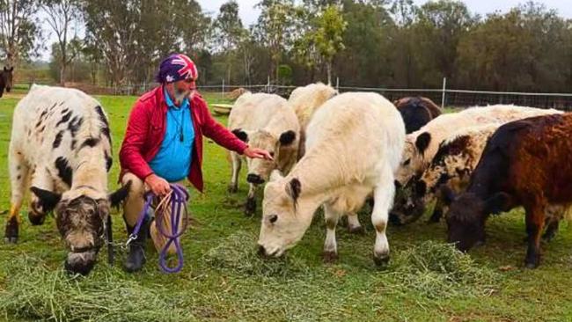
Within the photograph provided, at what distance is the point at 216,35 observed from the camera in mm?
64812

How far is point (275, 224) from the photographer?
523 centimetres

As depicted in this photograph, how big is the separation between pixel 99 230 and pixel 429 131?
463 centimetres

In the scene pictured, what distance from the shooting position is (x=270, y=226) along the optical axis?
207 inches

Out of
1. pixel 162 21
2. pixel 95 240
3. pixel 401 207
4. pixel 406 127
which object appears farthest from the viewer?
pixel 162 21

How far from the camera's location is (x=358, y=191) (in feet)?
18.4

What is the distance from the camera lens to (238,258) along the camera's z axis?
5438 millimetres

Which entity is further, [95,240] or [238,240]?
[238,240]

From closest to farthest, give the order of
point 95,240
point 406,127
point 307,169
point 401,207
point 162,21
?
1. point 95,240
2. point 307,169
3. point 401,207
4. point 406,127
5. point 162,21

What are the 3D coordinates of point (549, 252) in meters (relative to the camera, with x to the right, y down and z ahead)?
(2.69, 0.94, 6.41)

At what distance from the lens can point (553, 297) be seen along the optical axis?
16.4ft

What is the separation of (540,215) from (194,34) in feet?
177

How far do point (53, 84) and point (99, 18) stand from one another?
1023cm

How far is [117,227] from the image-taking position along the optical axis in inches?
269

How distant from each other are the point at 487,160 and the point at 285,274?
7.55ft

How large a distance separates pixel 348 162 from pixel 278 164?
78.7 inches

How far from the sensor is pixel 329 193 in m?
5.41

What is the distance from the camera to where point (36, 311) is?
4.12 metres

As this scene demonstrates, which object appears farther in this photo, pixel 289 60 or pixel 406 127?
pixel 289 60

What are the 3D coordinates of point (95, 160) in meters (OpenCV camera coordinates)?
(-1.51, 0.00, 4.99)

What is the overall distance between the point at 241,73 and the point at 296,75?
1000cm

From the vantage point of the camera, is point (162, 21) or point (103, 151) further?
point (162, 21)

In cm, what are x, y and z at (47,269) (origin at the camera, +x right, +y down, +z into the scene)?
(-187, 85, 492)
